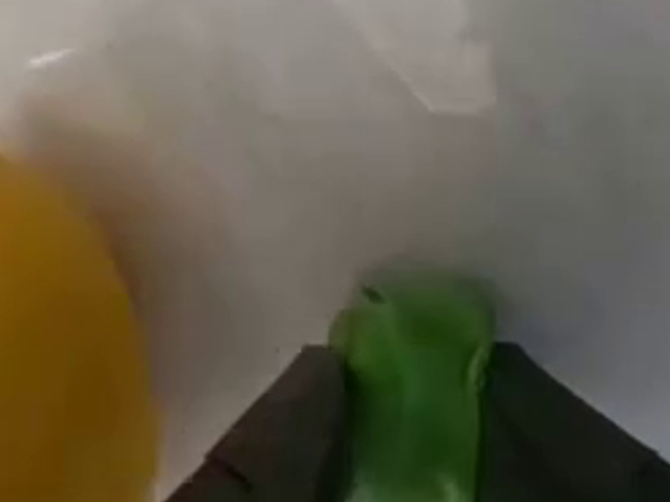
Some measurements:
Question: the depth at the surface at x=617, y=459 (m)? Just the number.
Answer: 0.074

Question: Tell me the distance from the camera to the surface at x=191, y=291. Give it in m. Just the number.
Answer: 0.129

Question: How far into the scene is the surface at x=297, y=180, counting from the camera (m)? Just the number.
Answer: 0.121

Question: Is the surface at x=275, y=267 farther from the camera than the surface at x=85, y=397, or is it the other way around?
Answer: surface at x=275, y=267

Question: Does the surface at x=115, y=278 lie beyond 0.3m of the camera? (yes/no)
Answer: No.

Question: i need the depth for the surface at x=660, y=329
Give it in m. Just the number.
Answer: 0.114

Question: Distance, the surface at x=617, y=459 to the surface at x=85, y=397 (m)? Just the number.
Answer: 0.061

